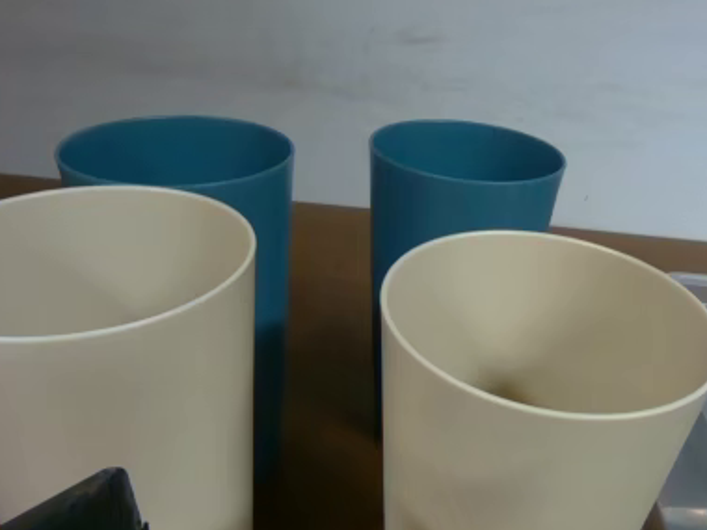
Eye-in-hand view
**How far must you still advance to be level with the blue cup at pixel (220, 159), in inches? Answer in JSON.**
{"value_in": 8.1}

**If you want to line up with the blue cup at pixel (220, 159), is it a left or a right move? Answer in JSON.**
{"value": "left"}

